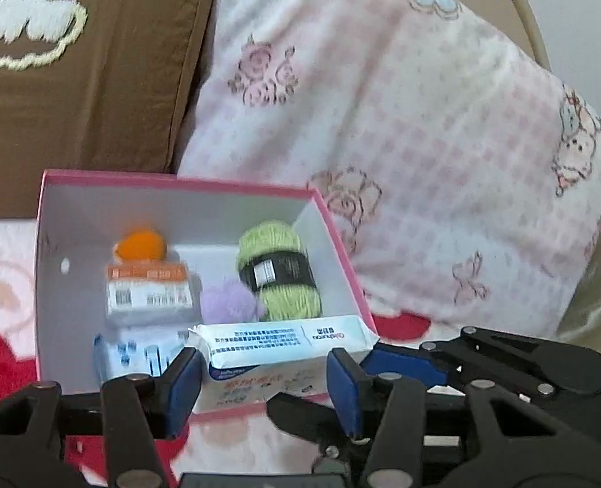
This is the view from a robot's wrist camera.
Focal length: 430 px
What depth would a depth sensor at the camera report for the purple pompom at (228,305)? 0.385 m.
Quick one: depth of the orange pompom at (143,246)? 0.411 m.
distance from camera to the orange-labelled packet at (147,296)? 0.380 m.
